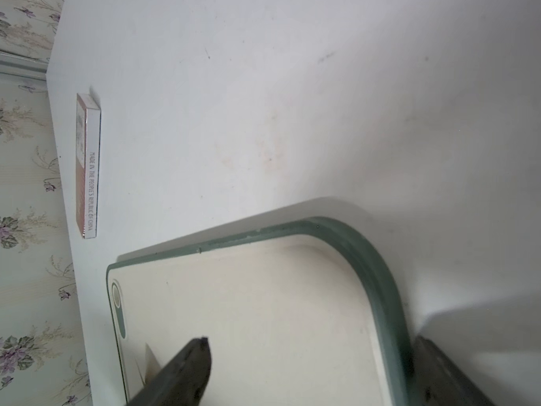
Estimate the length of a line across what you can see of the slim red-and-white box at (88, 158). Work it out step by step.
Real span ~ 19.0 cm
Edge pixels: (88, 94), (88, 238)
Apparent span = 238 - 94 = 144 px
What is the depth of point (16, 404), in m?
0.54
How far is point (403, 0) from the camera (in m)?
0.09
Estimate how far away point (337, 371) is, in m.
0.12
